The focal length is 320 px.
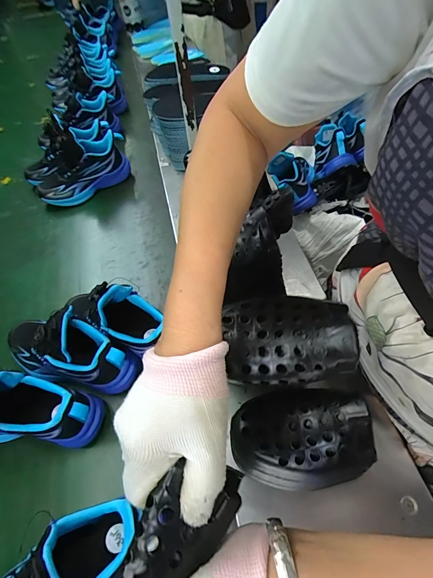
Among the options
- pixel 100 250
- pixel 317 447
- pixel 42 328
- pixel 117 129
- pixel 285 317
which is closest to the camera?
pixel 285 317

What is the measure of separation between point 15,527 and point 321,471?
41.6 centimetres

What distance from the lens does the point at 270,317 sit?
0.296 meters

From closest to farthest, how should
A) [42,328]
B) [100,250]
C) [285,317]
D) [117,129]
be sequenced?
[285,317] → [42,328] → [100,250] → [117,129]

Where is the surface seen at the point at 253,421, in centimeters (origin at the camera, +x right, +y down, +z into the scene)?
(4.0, 14.3, 34.1)

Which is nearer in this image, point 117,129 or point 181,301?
point 181,301

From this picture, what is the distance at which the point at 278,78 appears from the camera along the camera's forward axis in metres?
0.224

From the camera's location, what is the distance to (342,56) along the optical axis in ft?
0.642

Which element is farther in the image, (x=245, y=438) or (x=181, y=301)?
(x=245, y=438)

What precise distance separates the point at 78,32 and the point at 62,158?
1.029 m

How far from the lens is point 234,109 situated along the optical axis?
264mm

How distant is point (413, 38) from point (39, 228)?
80.0 centimetres

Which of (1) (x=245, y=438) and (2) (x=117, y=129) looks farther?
(2) (x=117, y=129)

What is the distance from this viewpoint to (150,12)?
5.279 ft

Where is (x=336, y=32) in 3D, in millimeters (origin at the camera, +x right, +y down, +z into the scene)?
(72, -153, 188)

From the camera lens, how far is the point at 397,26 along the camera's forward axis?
6.94 inches

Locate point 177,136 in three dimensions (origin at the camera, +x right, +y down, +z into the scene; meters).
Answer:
(-0.091, -0.351, 0.729)

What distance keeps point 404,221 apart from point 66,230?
740 millimetres

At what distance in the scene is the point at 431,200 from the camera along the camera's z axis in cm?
17.6

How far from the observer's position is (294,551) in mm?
201

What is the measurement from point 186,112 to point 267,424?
0.605 metres

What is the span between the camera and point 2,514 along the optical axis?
1.428 ft

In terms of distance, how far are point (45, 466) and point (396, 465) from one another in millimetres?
511
